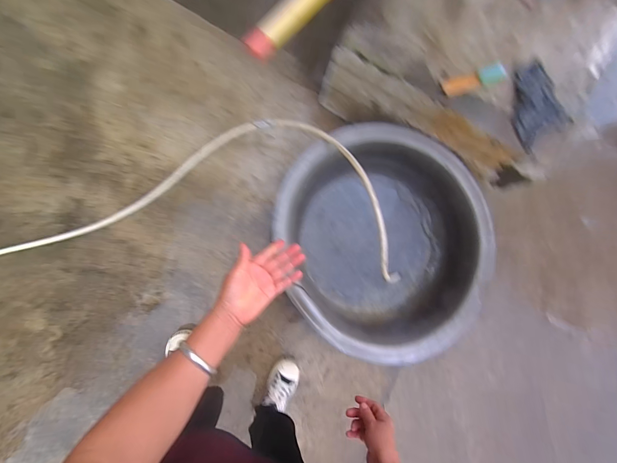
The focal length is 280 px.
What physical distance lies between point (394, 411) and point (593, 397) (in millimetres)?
940

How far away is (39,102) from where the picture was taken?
3.148ft

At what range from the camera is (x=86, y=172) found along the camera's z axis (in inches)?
38.82

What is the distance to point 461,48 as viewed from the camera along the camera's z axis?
0.876m

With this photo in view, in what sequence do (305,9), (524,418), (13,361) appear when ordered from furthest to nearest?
1. (524,418)
2. (13,361)
3. (305,9)

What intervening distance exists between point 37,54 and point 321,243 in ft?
3.892

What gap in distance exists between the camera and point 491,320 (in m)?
1.283

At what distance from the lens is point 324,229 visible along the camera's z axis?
3.681 ft

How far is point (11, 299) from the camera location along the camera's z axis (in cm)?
92.6

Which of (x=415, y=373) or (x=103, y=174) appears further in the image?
(x=415, y=373)

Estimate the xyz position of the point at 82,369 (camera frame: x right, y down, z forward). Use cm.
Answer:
(-78.2, 47.7, 97.9)

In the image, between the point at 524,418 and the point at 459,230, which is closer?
the point at 459,230

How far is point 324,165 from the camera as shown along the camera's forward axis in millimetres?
1072

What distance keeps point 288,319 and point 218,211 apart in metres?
0.488

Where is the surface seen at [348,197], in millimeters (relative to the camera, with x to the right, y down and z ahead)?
(159, -136, 1126)

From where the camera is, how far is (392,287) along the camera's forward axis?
1.151 meters

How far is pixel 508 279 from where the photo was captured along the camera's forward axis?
1298mm

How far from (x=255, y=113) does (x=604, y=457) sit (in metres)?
2.165

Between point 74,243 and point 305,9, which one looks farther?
point 74,243

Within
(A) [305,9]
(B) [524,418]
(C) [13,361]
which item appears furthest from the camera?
(B) [524,418]

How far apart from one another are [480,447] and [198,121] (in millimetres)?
1742

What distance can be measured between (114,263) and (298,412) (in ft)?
2.822

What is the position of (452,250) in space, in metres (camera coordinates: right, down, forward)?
(0.563, 0.075, 1.099)
